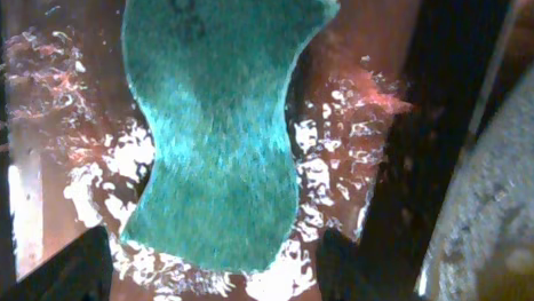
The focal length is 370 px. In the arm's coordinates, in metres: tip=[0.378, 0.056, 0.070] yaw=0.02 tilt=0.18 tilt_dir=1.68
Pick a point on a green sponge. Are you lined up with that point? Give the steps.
Green sponge: at (217, 115)
Where the gripper would land: (214, 157)
Gap right in the picture: about 0.001 m
Gap up in the picture: about 0.018 m
Picture right, in the arm's axes = (cos(yaw), sin(yaw)) = (cos(0.02), sin(0.02)) = (1.000, 0.020)
Picture up, in the arm's axes = (-sin(yaw), cos(yaw)) = (-0.020, 1.000)
Move = gap right * picture right + gap up * picture up = 0.001 * (1.000, 0.020) + 0.018 * (-0.020, 1.000) = (0.001, 0.018) m
Target = tip + move = (0.378, 0.056) + (0.001, 0.018) = (0.379, 0.074) m
Distance to move = sqrt(0.001^2 + 0.018^2) = 0.018 m
Lined up (within 0.02 m)? 0.018 < 0.02, so yes
